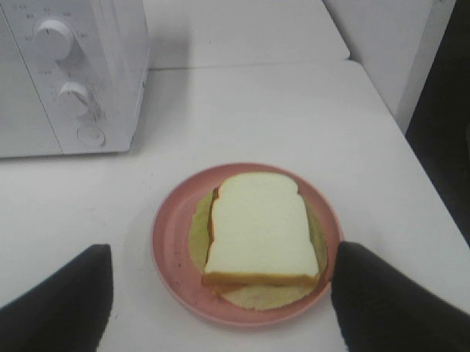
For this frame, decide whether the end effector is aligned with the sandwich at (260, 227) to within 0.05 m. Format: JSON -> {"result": false}
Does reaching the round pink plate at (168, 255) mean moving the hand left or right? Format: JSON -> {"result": "left"}
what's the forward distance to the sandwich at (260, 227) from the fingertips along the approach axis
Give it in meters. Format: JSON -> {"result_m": 0.252}
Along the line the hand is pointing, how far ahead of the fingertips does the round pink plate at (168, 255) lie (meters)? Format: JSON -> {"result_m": 0.271}
